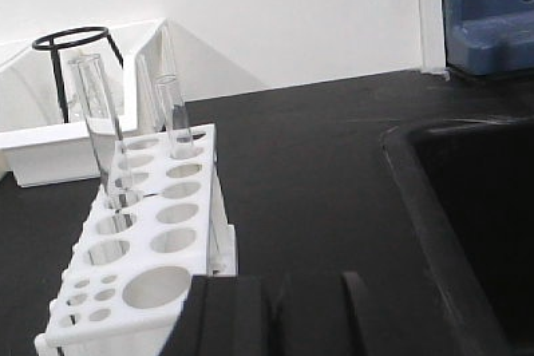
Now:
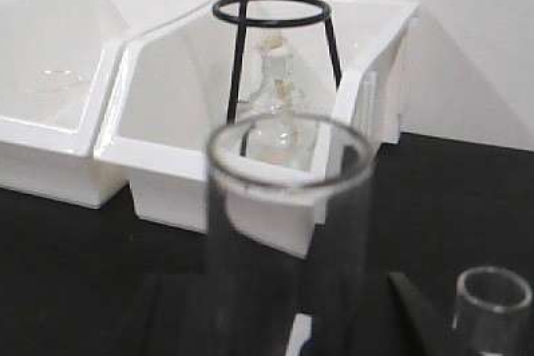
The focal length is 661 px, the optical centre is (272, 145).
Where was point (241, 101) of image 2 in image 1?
[68, 101]
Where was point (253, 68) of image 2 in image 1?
[70, 77]
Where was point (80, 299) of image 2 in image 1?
[2, 227]
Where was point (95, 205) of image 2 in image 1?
out of view
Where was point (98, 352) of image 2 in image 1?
[25, 241]
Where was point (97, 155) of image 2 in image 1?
out of view
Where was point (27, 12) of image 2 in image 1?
out of view
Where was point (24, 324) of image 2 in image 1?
out of view
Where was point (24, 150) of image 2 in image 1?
out of view
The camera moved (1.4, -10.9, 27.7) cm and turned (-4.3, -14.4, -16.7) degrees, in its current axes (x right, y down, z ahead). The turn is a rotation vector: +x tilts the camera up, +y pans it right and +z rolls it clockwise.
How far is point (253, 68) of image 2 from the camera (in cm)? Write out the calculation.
Match in image 1: (70, 77)
Lens distortion: small
Corrected for the turn = (70, 77) rotated by (4.3, 14.4, 16.7) degrees = (272, 0)
Disparity in y = 0 - 68 = -68 px
Pixels from centre = 0 - 145 = -145 px
Depth = (focal length * move down - pixels from centre * move ahead) / disparity = (661 * (-10.9) - (-145) * 27.7) / (-68) = (-7204.9 - (-4016.5)) / (-68) = -3188.4 / (-68) = 46.9 cm
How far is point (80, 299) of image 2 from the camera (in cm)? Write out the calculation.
Match in image 1: (2, 227)
Lens distortion: small
Corrected for the turn = (2, 227) rotated by (4.3, 14.4, 16.7) degrees = (176, 121)
Disparity in y = 121 - 299 = -178 px
Pixels from centre = 121 - 145 = -24 px
Depth = (focal length * move down - pixels from centre * move ahead) / disparity = (661 * (-10.9) - (-24) * 27.7) / (-178) = (-7204.9 - (-664.8)) / (-178) = -6540.1 / (-178) = 36.7 cm
